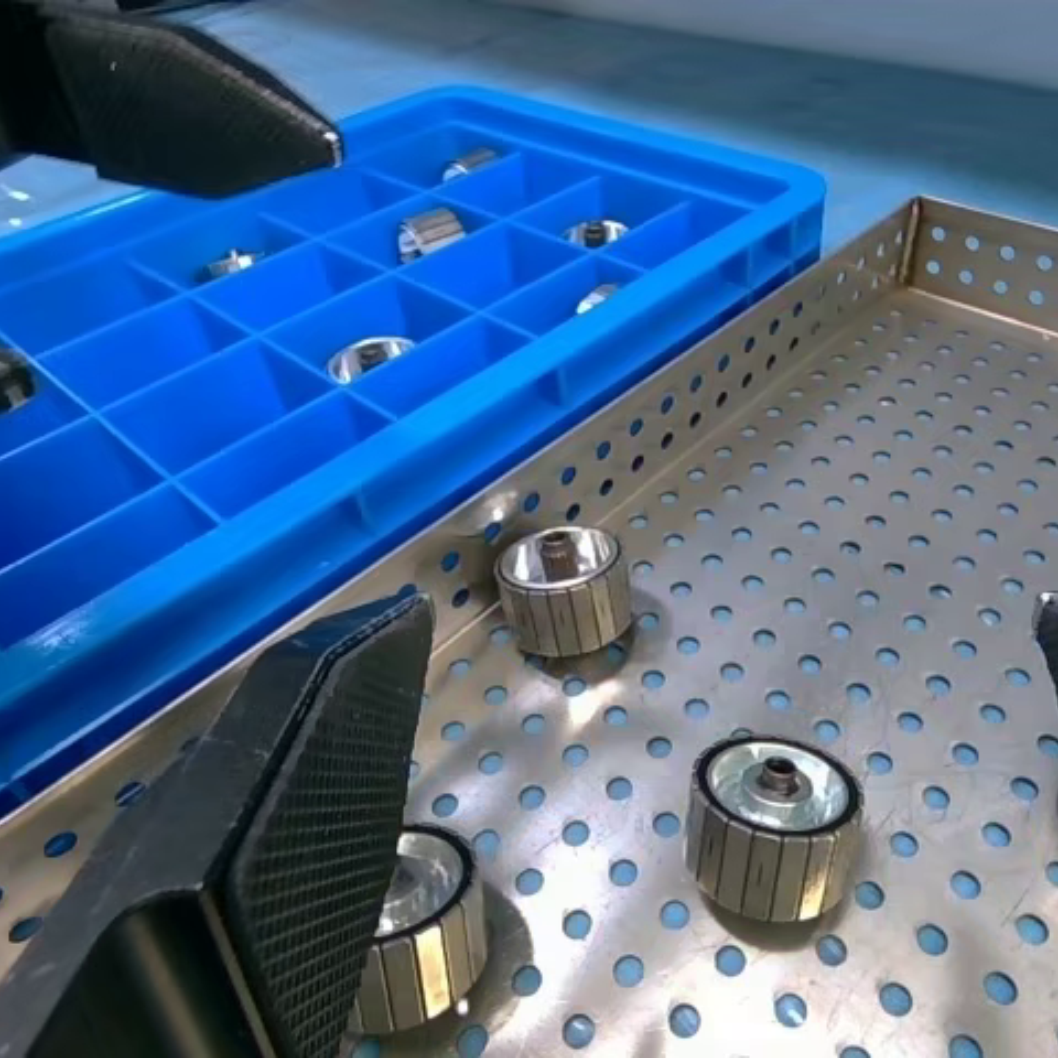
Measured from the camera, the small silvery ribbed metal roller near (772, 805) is 0.178 m away.
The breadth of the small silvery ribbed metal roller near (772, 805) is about 0.035 m.
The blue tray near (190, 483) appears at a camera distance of 0.250 m.
